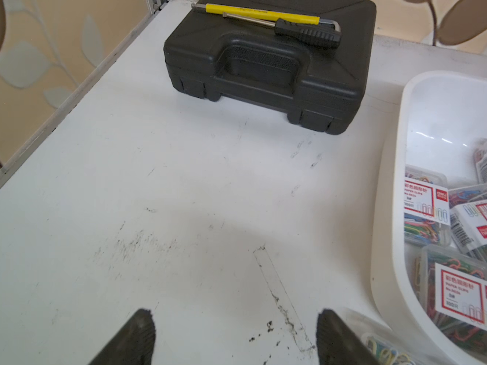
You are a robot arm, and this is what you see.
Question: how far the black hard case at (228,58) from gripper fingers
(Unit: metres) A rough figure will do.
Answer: 0.28 meters

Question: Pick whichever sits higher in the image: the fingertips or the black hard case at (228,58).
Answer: the black hard case at (228,58)

